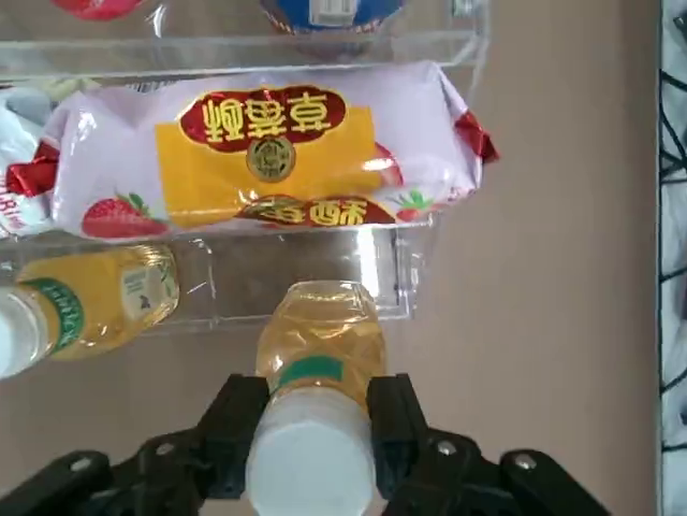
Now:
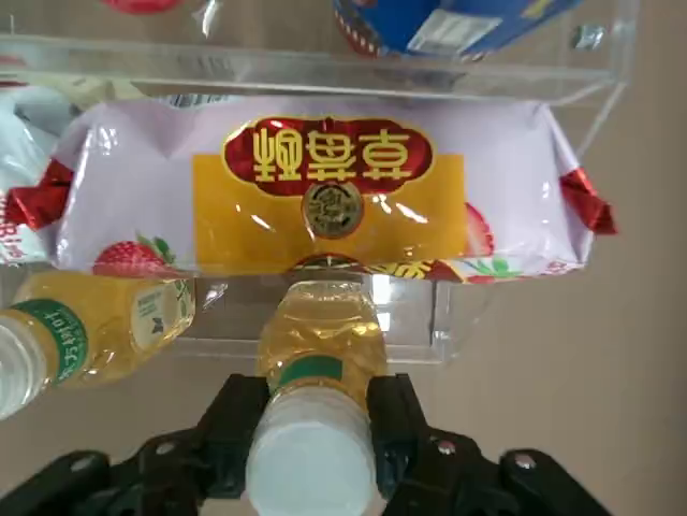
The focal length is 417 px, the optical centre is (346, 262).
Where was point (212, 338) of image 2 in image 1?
[197, 318]
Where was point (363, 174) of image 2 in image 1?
[292, 129]
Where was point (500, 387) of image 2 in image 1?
[465, 337]
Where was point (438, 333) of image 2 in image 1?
[402, 292]
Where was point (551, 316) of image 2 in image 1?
[503, 267]
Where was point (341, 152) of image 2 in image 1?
[273, 113]
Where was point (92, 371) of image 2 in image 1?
[89, 343]
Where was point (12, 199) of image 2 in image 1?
[11, 174]
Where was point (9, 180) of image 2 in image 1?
[7, 162]
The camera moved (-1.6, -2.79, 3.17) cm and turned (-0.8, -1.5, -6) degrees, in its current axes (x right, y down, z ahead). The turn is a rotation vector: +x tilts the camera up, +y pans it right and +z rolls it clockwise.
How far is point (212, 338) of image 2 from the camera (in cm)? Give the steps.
Match in image 1: (197, 318)
Lens distortion: small
With the camera's turn undone = (197, 318) rotated by (0.8, 1.5, 6) degrees = (205, 296)
Shift in y = 296 - 338 = -42 px
Pixels from centre = 296 - 262 = 34 px
Depth = (focal length * move down - pixels from centre * move ahead) / shift = (417 * (-2.79) - 34 * 3.17) / (-42) = (-1163.43 - 107.78) / (-42) = -1271.21 / (-42) = 30.3 cm
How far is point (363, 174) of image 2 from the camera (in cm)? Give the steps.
Match in image 1: (292, 129)
Lens distortion: small
With the camera's turn undone = (292, 129) rotated by (0.8, 1.5, 6) degrees = (317, 119)
Shift in y = 119 - 174 = -55 px
Pixels from centre = 119 - 262 = -143 px
Depth = (focal length * move down - pixels from centre * move ahead) / shift = (417 * (-2.79) - (-143) * 3.17) / (-55) = (-1163.43 - (-453.31)) / (-55) = -710.12 / (-55) = 12.9 cm
